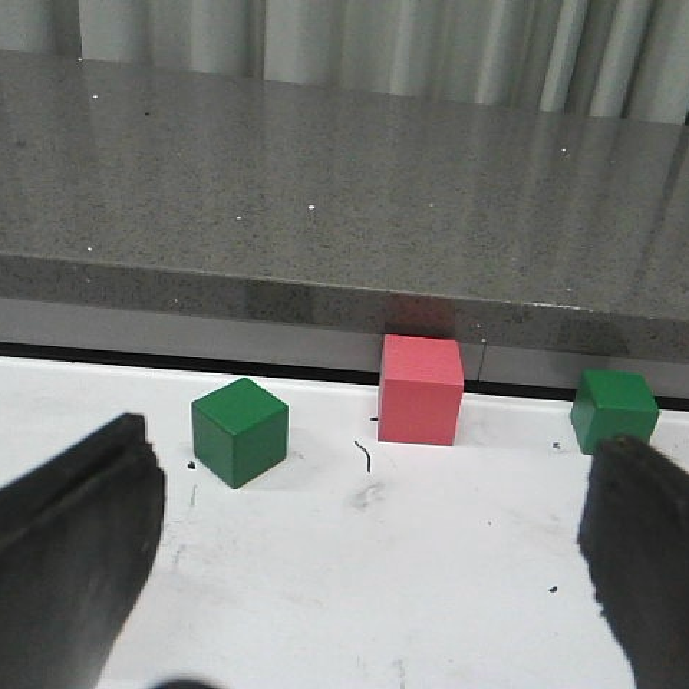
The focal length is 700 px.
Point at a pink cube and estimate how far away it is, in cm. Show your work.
Pixel: (422, 366)
Endpoints: (416, 442), (425, 337)
Apparent size = √((425 - 416)² + (442 - 337)²) = 105 px
Actual size ≈ 8.2 cm
Distance = focal length · actual size / apparent size = 700 · 8.2 / 105 = 54.7 cm
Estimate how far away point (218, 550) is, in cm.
44.0
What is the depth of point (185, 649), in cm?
38.3
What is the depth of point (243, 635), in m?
0.393
